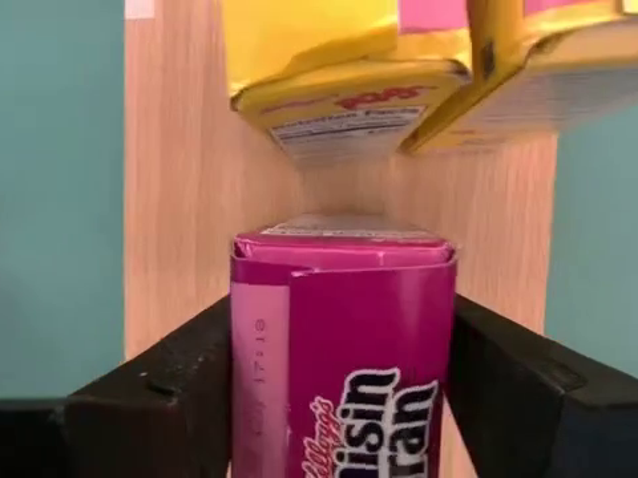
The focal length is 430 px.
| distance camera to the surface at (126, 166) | 7.7 inches |
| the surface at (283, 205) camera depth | 7.7 inches |
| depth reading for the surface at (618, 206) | 9.0 inches |
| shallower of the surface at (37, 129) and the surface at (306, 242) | the surface at (306, 242) |
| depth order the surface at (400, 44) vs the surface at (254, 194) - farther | the surface at (254, 194) |
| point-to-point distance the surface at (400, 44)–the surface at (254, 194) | 5.2 inches |
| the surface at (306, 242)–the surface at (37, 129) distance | 9.5 inches |
